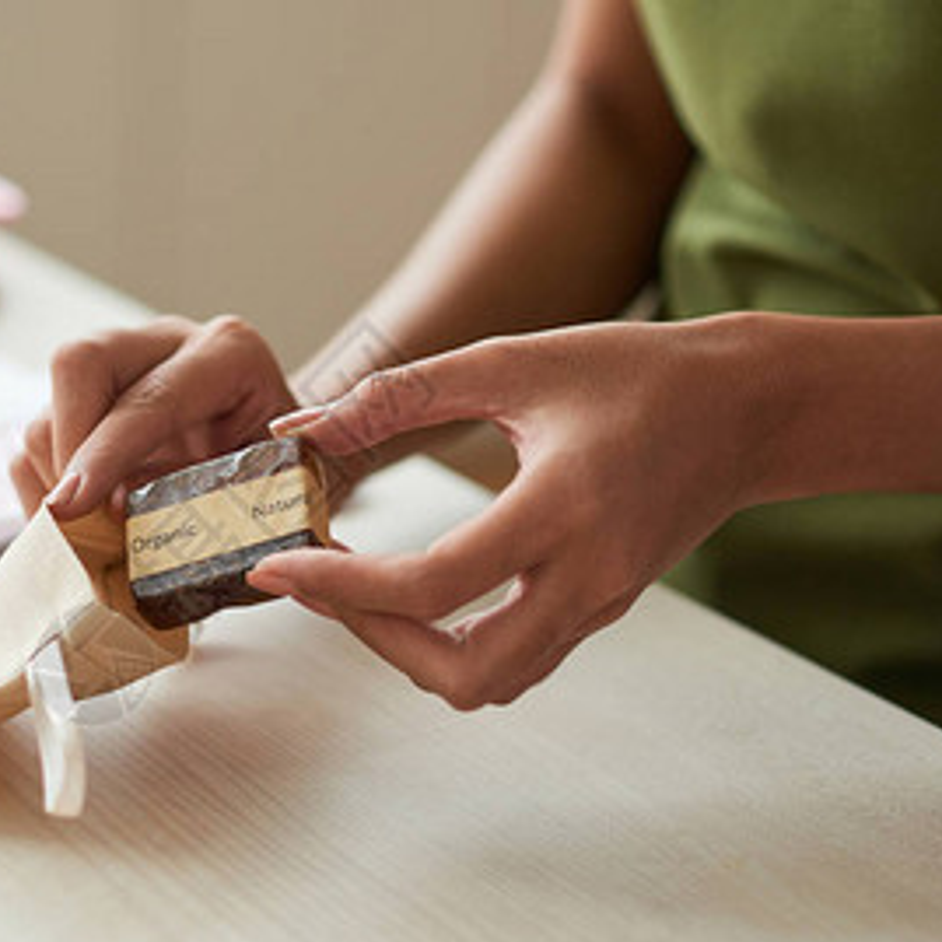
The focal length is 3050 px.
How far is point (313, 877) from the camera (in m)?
0.831
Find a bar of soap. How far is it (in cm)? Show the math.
Position in the image: (222, 527)
Opposite edges: (131, 590), (316, 460)
Size in pixels = sqrt((316 - 131)**2 + (590 - 460)**2) = 226 px
Real size ~ 6.4 cm
Depth = focal length * real size / size in pixels = 3050 * 6.4 / 226 = 86.4 cm
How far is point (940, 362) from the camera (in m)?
0.885
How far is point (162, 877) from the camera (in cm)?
83.2
